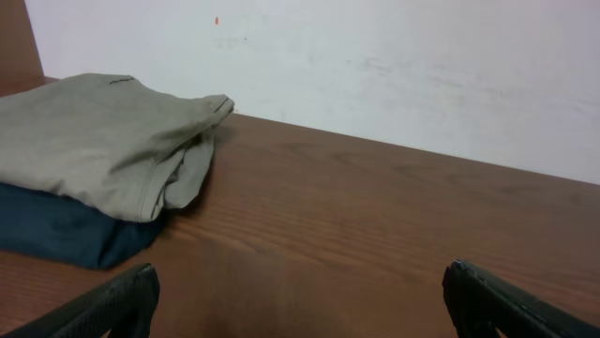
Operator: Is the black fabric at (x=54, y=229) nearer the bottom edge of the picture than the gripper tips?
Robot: No.
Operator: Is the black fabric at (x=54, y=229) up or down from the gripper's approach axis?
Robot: Move down.
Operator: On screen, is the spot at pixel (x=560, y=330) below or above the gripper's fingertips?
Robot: The spot at pixel (x=560, y=330) appears below the gripper's fingertips in the picture.
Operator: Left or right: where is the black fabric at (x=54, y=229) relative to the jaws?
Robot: Easy: left.
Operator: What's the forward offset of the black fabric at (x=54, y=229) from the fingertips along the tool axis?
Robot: The black fabric at (x=54, y=229) is 142 mm ahead.
